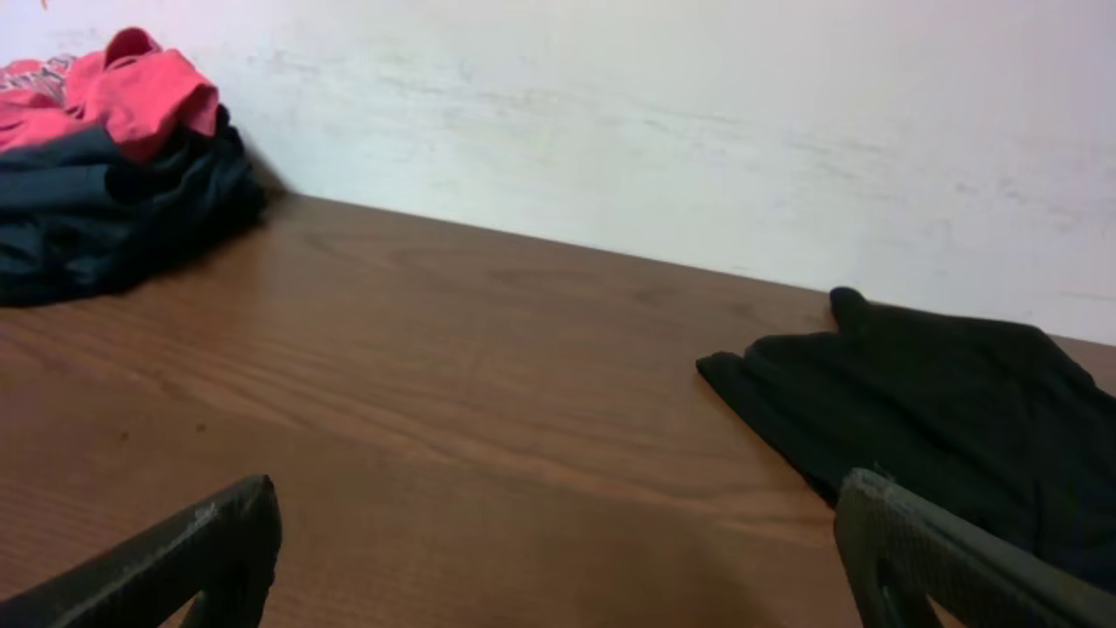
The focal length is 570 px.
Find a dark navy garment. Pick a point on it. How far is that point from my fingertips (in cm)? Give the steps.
Where the fingertips would meet: pixel (551, 519), depth ≈ 9.5 cm
Dark navy garment: pixel (110, 218), depth ≈ 41.1 cm
Forward = object depth − fingertip depth = 41.1 − 9.5 = 31.6 cm
Right of the fingertips ≈ -32.4 cm
Down from the fingertips ≈ -10.3 cm
Straight-line distance = √(forward² + right² + down²) = √(31.6² + (-32.4)² + (-10.3)²) = 46.4 cm
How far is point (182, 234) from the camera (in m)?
0.480
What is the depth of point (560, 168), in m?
0.588
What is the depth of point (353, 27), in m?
0.560
